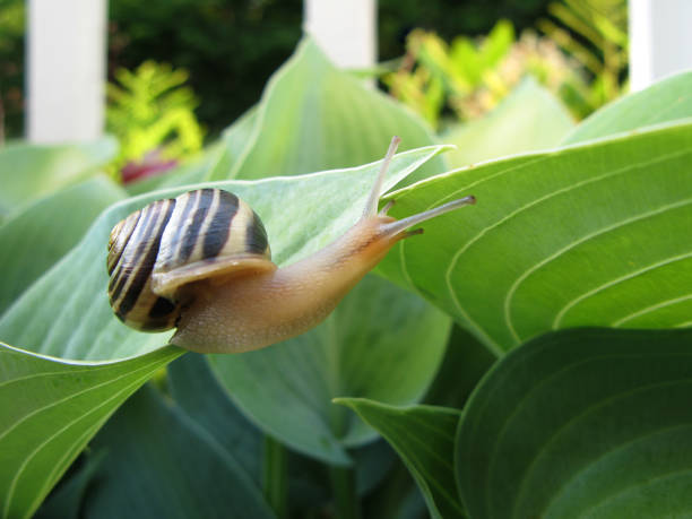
Input: 3cm of clearance, enough for the snail @ <236, 269>?
Output: Yes
Input: how far is it the striped snail shell @ <180, 253> to the snail @ <236, 269>
Output: It comes to 0.7cm.
Input: Please tell me how long the snail @ <236, 269> is.
Output: I make the snail @ <236, 269> about 4.5cm.
Input: What's your best estimate of how long the striped snail shell @ <180, 253> is?
Output: About 2.0cm, I think.
